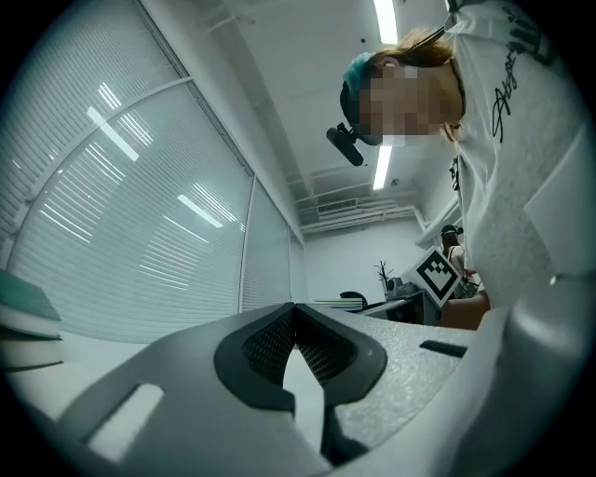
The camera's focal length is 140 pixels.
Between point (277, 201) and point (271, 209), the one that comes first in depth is point (271, 209).
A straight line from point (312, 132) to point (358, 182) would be 5.1 ft long.
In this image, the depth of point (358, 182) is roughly 9.7 ft.
